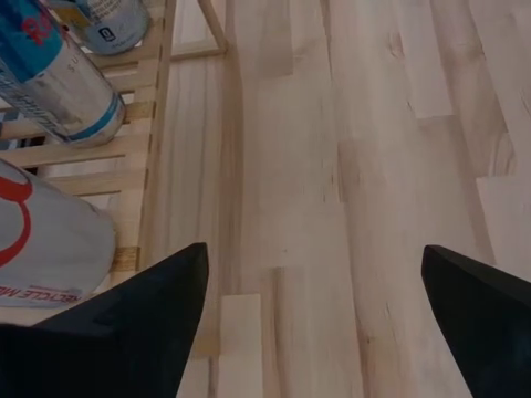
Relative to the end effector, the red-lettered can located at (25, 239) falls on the left.
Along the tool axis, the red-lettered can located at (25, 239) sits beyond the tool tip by 3.8 centimetres.
